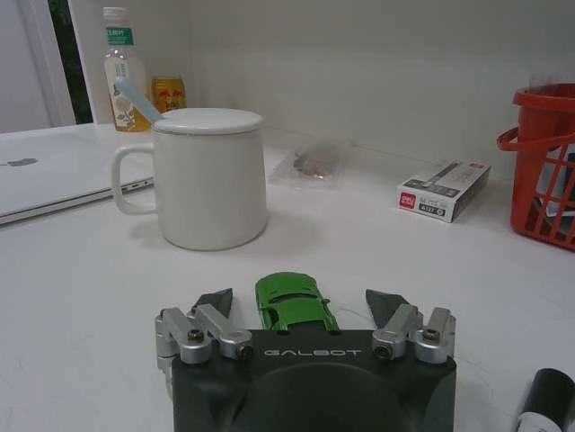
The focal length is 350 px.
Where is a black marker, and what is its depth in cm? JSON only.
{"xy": [544, 401], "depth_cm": 14.4}
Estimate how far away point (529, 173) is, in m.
0.28
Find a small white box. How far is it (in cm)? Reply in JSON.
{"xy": [444, 188], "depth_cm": 34.7}
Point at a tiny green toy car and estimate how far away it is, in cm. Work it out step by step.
Position in the image: (291, 302)
Edge pixels: (256, 301), (329, 301)
Size in pixels = 329 - 256 = 73 px
Actual size: about 4.2 cm
Depth = focal length * actual size / size in pixels = 350 * 4.2 / 73 = 20.1 cm
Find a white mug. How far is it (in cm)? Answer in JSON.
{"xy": [207, 177], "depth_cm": 25.2}
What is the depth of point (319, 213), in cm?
34.4
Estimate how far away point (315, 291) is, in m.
0.21
